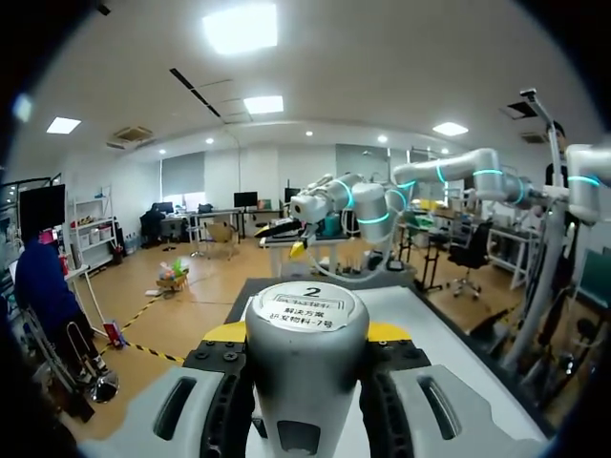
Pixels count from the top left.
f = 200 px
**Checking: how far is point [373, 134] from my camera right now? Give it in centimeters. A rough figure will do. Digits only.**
399

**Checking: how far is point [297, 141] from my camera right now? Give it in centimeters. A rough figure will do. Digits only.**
473

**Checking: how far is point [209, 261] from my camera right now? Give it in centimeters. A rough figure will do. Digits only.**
335

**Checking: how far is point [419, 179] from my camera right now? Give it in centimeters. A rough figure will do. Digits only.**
73

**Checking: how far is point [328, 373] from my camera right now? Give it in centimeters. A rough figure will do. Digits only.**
6

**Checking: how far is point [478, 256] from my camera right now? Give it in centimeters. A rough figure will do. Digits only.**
177

